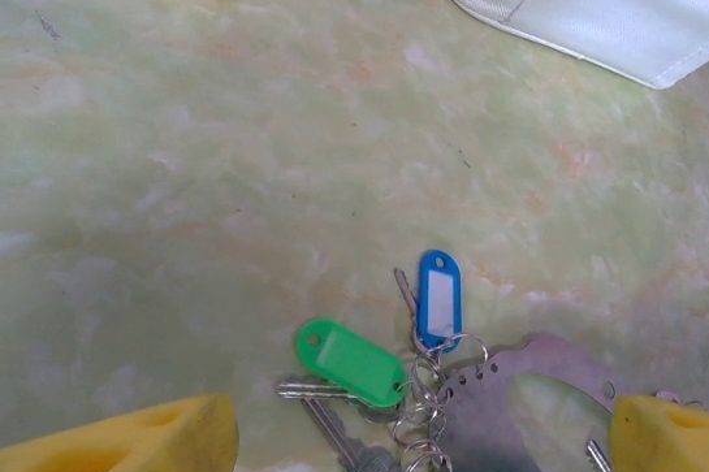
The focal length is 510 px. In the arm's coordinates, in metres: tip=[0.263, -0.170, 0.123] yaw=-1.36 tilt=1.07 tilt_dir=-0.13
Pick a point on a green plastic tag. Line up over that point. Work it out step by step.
Green plastic tag: pixel (349, 363)
Where the gripper would land: (259, 430)
Gap right in the image: about 0.030 m
Gap up in the image: about 0.026 m
Image right, in the arm's axes = (cos(yaw), sin(yaw)) = (cos(-1.36), sin(-1.36)) = (0.209, -0.978)
Image up, in the arm's axes = (-sin(yaw), cos(yaw)) = (0.978, 0.209)
Move = gap right * image right + gap up * image up = 0.030 * (0.209, -0.978) + 0.026 * (0.978, 0.209) = (0.032, -0.024) m
Goal = tip + move = (0.263, -0.170) + (0.032, -0.024) = (0.295, -0.194) m
Length of the move = sqrt(0.032^2 + (-0.024)^2) = 0.040 m
Lined up to begin with (within 0.02 m)? 0.040 >= 0.02, so no
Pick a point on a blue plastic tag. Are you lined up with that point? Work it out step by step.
Blue plastic tag: pixel (441, 299)
Where the gripper would land: (259, 430)
Gap right in the image: about 0.072 m
Gap up in the image: about 0.060 m
Image right, in the arm's axes = (cos(yaw), sin(yaw)) = (cos(-1.36), sin(-1.36)) = (0.209, -0.978)
Image up, in the arm's axes = (-sin(yaw), cos(yaw)) = (0.978, 0.209)
Move = gap right * image right + gap up * image up = 0.072 * (0.209, -0.978) + 0.060 * (0.978, 0.209) = (0.074, -0.058) m
Goal = tip + move = (0.263, -0.170) + (0.074, -0.058) = (0.337, -0.228) m
Length of the move = sqrt(0.074^2 + (-0.058)^2) = 0.094 m
Lined up (within 0.02 m)? 0.094 >= 0.02, so no
